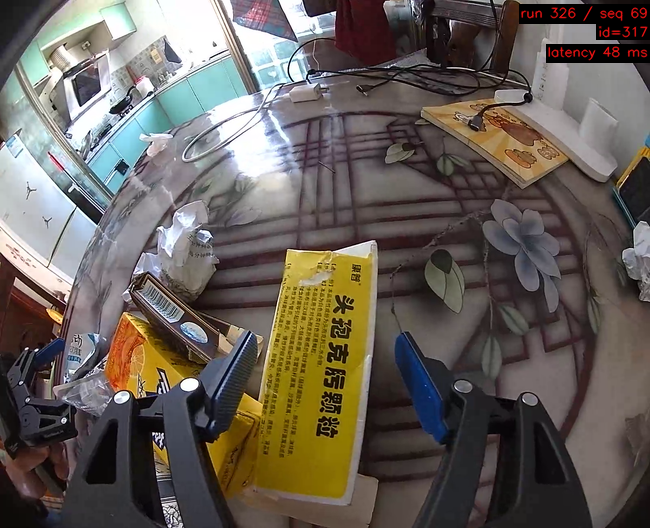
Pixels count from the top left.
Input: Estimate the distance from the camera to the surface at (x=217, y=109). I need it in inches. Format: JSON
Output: {"value_in": 16}
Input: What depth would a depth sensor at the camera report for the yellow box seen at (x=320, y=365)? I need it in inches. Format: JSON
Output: {"value_in": 4}
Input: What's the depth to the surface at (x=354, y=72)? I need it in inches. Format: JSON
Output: {"value_in": 14}
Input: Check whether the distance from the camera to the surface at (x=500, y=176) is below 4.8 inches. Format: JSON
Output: {"value": false}
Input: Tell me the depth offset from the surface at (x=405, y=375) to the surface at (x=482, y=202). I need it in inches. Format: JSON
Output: {"value_in": 3}
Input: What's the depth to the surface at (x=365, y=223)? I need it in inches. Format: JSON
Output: {"value_in": 7}
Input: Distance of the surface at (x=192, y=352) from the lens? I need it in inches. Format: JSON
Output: {"value_in": 4}
